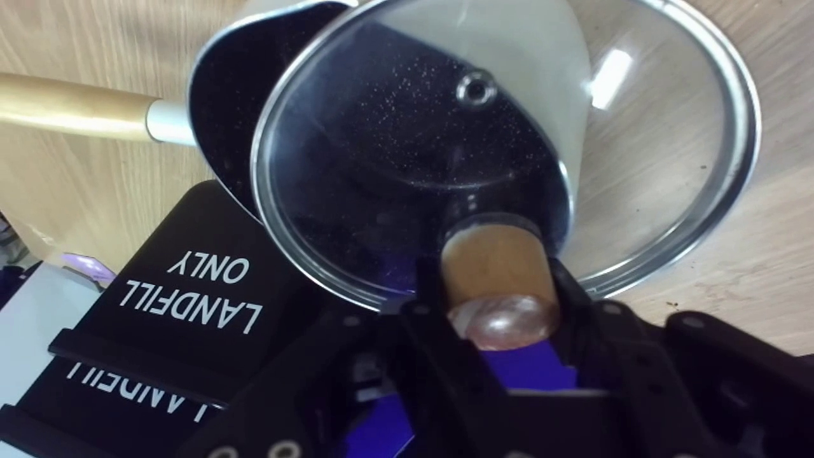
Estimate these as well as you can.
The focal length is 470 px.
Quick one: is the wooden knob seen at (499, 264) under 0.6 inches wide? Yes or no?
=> no
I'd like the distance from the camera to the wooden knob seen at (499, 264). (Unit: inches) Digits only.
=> 5.7
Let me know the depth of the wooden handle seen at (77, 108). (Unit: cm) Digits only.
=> 22.9
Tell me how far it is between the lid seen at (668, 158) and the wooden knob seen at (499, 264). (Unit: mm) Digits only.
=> 139
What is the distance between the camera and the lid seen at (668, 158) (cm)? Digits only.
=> 23.1
